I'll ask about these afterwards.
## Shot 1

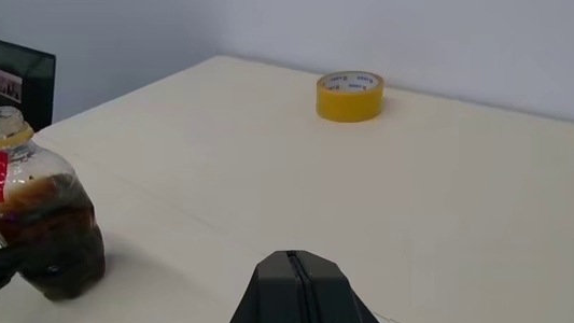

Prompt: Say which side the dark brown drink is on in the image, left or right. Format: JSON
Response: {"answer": "left"}

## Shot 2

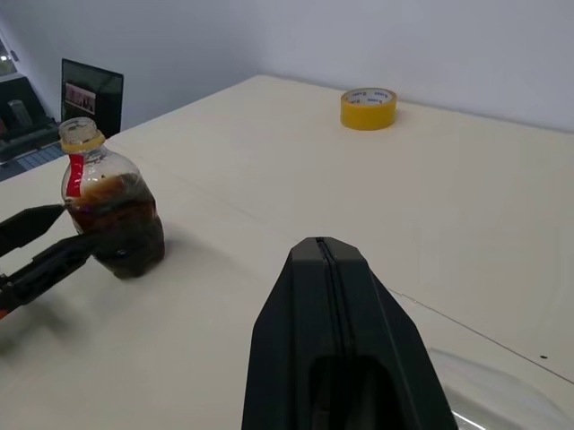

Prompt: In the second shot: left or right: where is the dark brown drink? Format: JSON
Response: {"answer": "left"}

